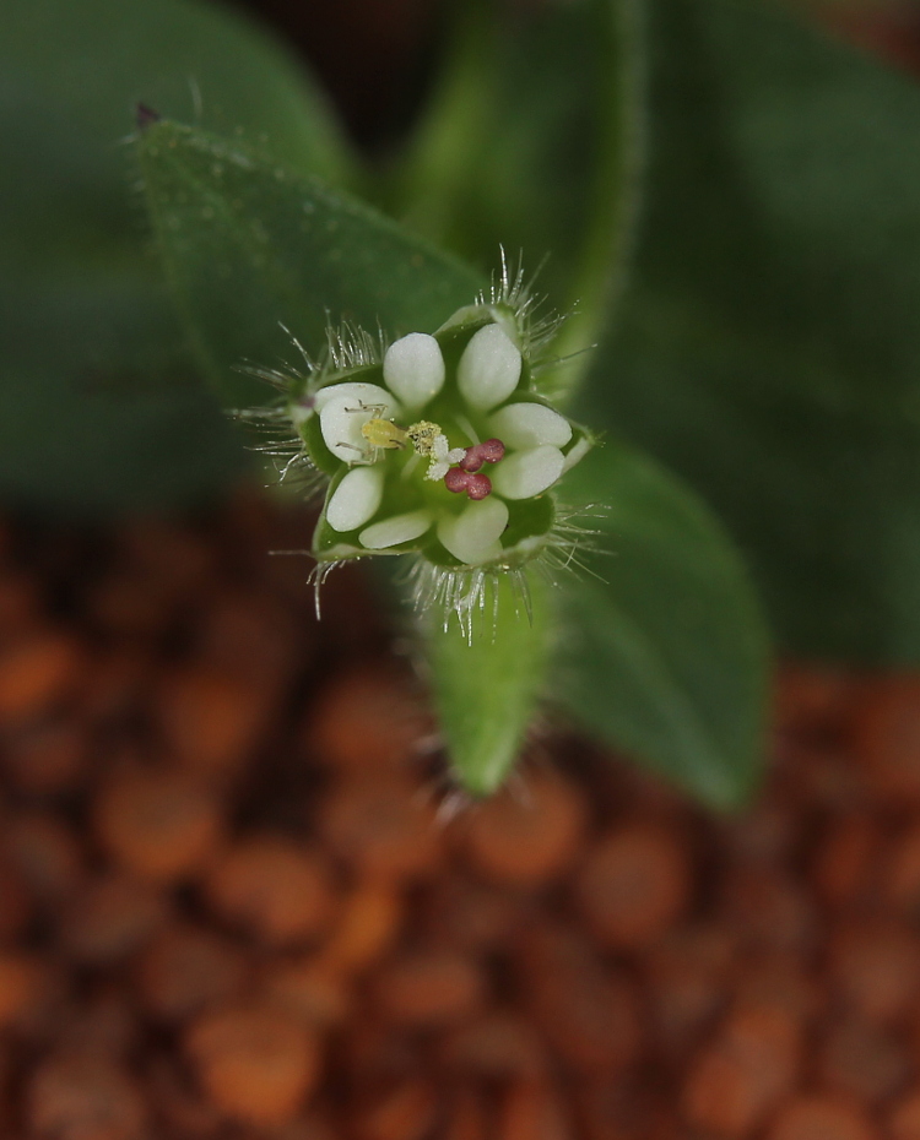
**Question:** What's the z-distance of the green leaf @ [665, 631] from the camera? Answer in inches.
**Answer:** The depth is 2.3 inches.

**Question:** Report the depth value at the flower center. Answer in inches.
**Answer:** I'd estimate 1.7 inches.

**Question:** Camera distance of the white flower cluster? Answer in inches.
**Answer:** Roughly 1.7 inches.

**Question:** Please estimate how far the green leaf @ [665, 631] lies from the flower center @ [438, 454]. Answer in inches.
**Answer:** 0.7 inches or so.

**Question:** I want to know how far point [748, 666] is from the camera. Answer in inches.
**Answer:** Point [748, 666] sits about 2.2 inches away.

